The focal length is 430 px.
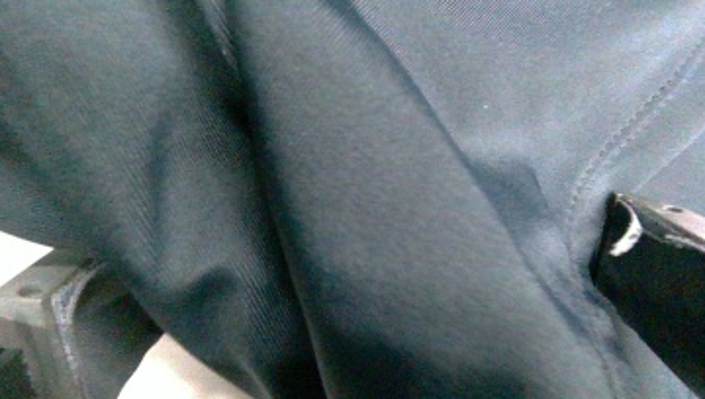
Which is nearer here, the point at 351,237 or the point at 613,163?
the point at 351,237

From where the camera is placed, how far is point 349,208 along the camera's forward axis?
61 mm

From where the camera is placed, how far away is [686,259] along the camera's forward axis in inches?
2.76

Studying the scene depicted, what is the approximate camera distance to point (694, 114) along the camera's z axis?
0.302 ft

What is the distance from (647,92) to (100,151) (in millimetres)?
104

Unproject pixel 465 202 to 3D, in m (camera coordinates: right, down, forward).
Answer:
(0.016, 0.000, 0.060)

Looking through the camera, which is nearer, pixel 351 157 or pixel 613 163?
pixel 351 157

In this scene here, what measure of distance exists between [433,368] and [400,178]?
27 millimetres

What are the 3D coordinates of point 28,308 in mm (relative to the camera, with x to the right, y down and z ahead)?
(-46, 15, 61)

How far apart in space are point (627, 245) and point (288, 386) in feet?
0.224

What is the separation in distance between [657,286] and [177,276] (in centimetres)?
8.3

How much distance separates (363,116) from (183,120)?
0.028m

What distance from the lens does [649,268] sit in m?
0.076

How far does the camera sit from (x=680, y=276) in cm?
7.1

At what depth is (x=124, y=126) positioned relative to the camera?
0.065 m

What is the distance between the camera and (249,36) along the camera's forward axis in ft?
0.206

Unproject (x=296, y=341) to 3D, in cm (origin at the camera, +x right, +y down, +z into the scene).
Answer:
(-0.9, 2.4, 7.1)

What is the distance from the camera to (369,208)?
0.060 m

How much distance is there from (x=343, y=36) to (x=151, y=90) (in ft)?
0.099

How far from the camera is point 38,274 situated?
0.067 m
